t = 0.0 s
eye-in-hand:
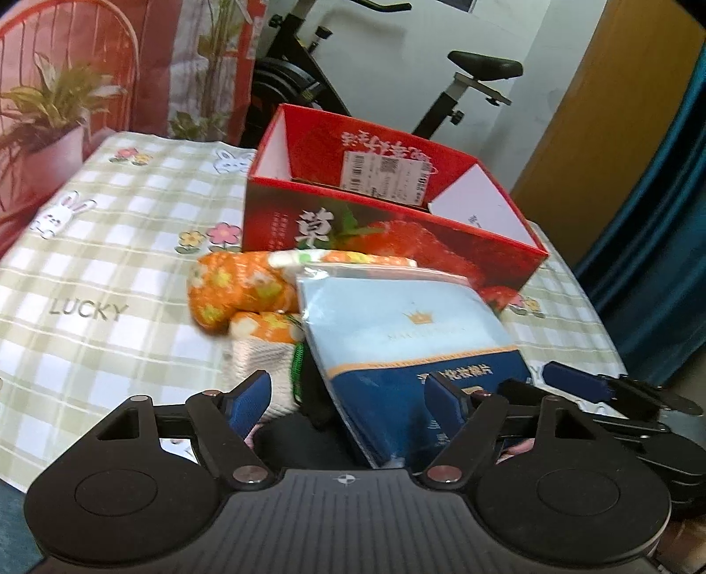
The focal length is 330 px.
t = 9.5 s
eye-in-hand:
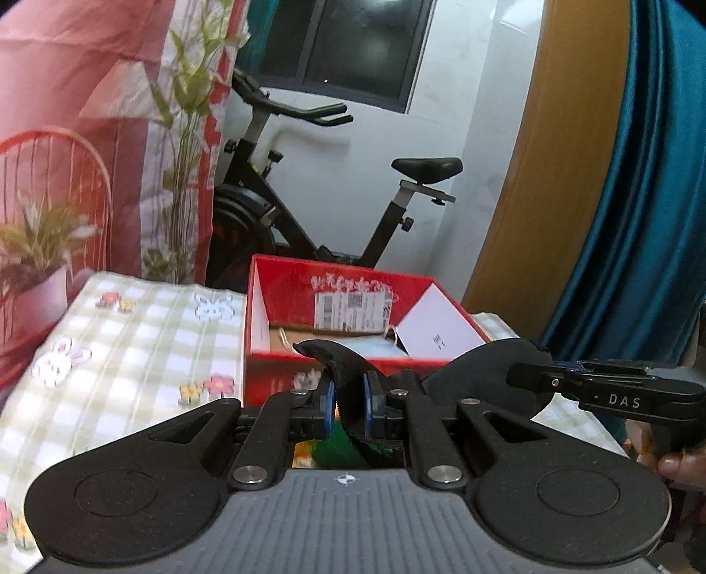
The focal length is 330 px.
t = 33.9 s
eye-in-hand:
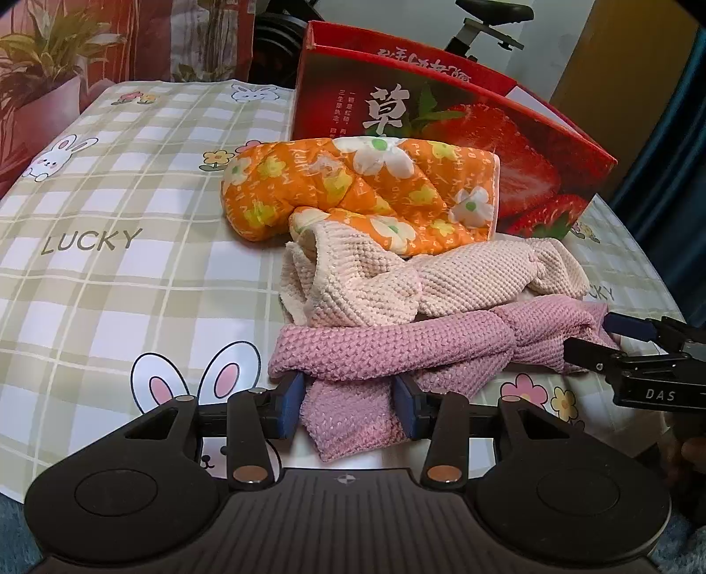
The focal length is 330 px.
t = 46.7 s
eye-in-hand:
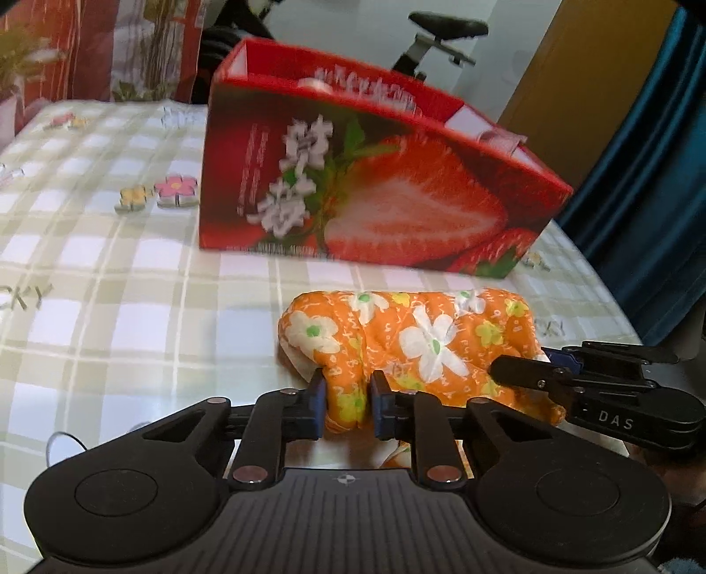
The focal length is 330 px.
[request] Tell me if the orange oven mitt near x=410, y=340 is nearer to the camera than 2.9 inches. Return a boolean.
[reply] False
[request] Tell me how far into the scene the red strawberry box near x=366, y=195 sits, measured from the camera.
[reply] 8.5 inches.
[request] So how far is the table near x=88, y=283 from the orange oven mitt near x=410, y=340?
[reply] 8.4 inches.
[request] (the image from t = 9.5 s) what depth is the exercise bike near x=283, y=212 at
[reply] 45.7 inches.
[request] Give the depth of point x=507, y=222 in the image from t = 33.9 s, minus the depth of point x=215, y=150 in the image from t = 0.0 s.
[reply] -8.4 inches.
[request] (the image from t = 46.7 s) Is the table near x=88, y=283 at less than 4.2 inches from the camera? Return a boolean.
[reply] False
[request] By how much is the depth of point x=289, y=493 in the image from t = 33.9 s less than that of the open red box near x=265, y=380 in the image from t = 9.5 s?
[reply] 9.7 inches.
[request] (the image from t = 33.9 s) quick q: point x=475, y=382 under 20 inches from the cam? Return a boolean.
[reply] True
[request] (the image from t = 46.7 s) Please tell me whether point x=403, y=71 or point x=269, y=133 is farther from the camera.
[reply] Point x=403, y=71.
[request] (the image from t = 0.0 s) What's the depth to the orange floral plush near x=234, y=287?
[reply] 10.1 inches.
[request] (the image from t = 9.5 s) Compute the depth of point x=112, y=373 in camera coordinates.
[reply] 13.8 inches.
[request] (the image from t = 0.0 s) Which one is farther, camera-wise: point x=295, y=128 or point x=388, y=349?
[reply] Point x=295, y=128.
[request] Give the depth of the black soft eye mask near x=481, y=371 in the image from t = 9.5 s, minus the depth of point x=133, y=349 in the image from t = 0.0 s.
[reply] -1.3 inches.
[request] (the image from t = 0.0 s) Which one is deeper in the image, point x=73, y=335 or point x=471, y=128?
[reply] Point x=471, y=128.
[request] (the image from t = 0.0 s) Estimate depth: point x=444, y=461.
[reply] 2.5 inches.
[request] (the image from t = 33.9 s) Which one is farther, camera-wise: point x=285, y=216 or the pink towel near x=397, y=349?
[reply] Point x=285, y=216.
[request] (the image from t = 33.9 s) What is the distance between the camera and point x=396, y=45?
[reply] 12.7 inches.
